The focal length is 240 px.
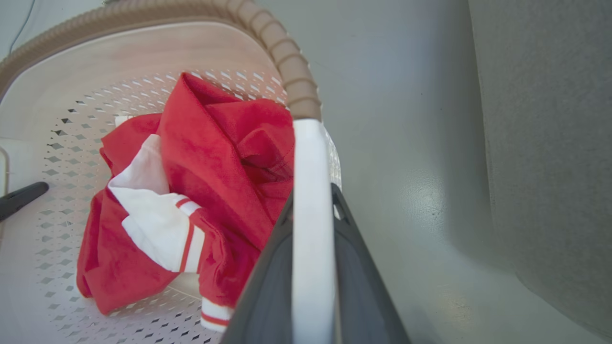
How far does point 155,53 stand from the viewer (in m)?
0.155

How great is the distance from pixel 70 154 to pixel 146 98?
10.6 centimetres

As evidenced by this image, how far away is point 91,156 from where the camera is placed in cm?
23.4

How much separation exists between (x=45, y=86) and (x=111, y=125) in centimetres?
5.9

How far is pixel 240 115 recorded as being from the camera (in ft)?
0.537

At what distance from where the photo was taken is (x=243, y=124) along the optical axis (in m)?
0.165

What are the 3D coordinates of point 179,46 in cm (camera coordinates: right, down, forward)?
(-8.0, -8.0, 14.6)

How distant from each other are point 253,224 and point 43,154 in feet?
0.746

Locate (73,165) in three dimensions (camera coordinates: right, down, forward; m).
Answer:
(-0.233, -0.007, 0.226)

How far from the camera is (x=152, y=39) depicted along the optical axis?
14.3 cm

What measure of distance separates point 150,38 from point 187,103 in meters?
0.043

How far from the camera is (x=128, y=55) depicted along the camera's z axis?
15.8 cm

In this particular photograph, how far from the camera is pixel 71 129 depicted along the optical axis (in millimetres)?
215

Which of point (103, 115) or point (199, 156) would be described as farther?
point (103, 115)

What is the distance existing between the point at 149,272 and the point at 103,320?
2.14 inches

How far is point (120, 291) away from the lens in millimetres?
200

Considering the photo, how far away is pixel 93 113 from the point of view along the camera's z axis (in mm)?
214

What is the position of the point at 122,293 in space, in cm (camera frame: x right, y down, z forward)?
(-16.1, 10.7, 20.0)

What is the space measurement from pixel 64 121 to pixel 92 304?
0.558 ft
